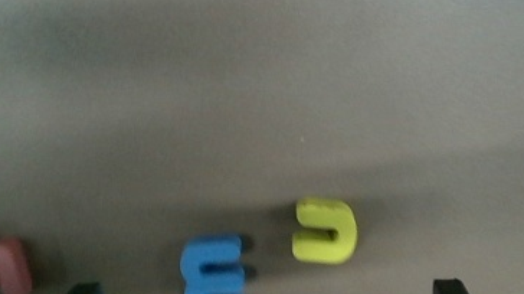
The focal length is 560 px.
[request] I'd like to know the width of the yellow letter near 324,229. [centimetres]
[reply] 2.4
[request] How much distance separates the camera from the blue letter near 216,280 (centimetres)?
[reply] 21.8
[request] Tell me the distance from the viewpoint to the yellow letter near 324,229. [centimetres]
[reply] 22.5
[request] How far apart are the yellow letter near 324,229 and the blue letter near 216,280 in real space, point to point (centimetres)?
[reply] 4.7
